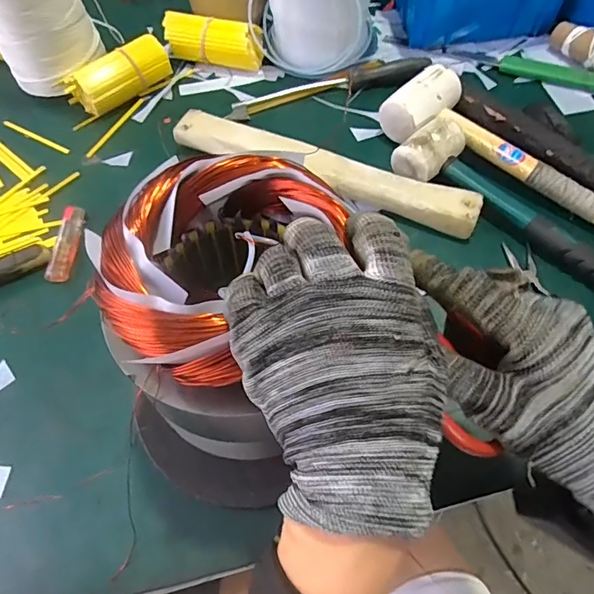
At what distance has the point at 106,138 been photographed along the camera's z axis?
0.555 metres

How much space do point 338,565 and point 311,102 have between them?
20.31 inches

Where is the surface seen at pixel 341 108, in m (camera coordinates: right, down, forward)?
(0.053, -0.227, 0.555)

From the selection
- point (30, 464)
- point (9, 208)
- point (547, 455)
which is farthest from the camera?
point (9, 208)

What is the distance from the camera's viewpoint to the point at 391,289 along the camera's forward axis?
0.188m

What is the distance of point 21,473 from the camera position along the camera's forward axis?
14.60 inches

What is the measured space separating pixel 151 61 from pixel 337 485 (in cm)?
56.5

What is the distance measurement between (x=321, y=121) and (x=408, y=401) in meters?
0.448

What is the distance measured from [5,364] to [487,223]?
476 mm

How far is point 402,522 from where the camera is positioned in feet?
0.581

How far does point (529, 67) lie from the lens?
57.3 centimetres

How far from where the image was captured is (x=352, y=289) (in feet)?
0.617

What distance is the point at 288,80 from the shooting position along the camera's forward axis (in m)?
0.598

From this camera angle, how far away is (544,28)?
1.940ft

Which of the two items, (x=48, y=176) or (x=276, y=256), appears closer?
(x=276, y=256)

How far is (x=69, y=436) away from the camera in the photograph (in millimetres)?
387

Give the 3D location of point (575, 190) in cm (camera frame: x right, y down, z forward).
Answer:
(26.9, -10.3, 44.6)

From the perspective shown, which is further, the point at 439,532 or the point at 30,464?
the point at 439,532

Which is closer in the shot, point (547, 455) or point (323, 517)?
point (323, 517)

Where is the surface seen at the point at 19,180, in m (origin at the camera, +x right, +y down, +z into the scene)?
(-0.316, -0.132, 0.524)

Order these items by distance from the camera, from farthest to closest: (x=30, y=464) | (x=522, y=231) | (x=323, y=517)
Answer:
(x=522, y=231) → (x=30, y=464) → (x=323, y=517)

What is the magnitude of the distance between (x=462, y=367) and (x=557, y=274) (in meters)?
0.267

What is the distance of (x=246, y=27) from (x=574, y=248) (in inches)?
17.72
